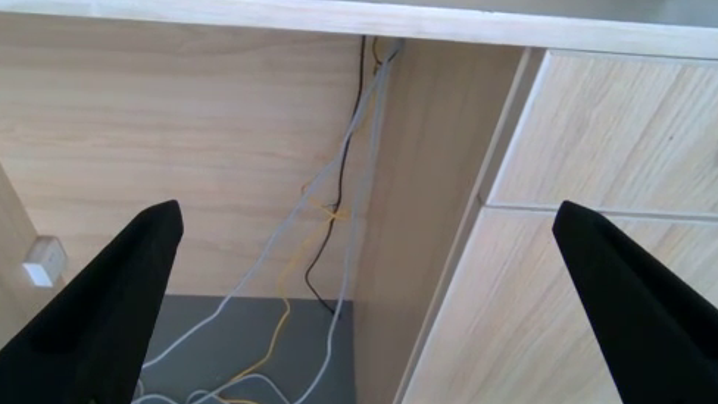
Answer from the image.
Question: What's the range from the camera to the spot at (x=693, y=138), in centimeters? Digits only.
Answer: 31.9

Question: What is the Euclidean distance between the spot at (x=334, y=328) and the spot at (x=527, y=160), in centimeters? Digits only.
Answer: 92.3

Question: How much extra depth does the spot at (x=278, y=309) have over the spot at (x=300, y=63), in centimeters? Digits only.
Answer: 39.0

